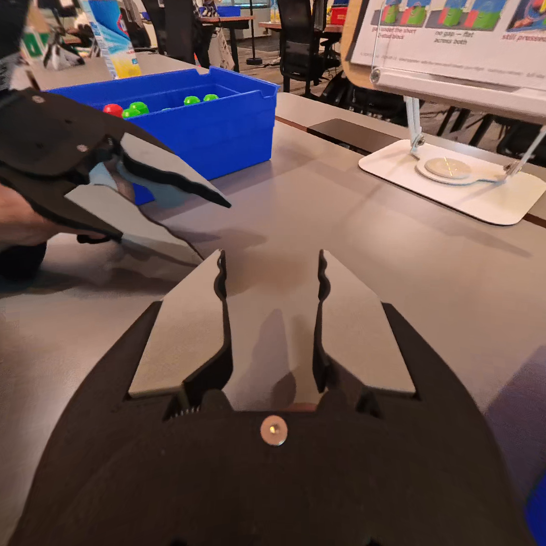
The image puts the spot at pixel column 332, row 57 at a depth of 248cm.
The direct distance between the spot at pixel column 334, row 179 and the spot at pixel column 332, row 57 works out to 310cm.
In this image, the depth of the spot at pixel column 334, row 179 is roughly 35cm.
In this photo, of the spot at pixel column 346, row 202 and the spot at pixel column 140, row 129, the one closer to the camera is the spot at pixel column 140, row 129.
